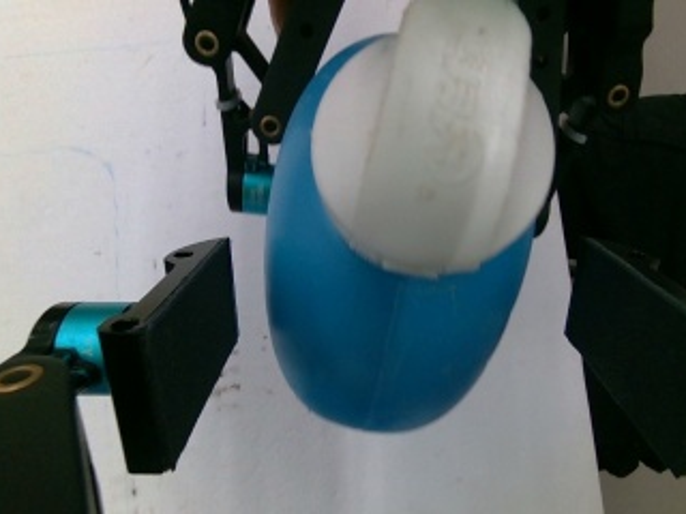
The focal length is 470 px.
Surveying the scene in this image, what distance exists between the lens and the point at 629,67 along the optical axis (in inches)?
5.52

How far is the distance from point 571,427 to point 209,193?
284 millimetres

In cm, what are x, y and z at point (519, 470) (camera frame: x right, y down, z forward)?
(11.3, 13.6, 29.0)

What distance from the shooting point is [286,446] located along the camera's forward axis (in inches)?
11.73

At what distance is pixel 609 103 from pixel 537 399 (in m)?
0.21

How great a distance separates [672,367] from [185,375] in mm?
81

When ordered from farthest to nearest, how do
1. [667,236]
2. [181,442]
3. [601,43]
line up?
[667,236]
[601,43]
[181,442]

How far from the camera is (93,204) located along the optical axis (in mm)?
324

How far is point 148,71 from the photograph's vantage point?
0.33 m

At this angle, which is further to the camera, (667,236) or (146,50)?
(667,236)

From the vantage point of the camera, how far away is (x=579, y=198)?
426 mm

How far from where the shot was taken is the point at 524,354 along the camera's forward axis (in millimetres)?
299

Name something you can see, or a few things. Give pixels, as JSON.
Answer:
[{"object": "bottle", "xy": [391, 322]}, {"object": "cap", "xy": [434, 138]}]

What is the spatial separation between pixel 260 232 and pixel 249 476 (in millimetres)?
157

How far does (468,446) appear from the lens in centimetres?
29.3

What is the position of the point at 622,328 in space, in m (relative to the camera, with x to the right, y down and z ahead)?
(0.053, 0.014, 0.085)

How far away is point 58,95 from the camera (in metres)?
0.33

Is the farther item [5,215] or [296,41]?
[5,215]
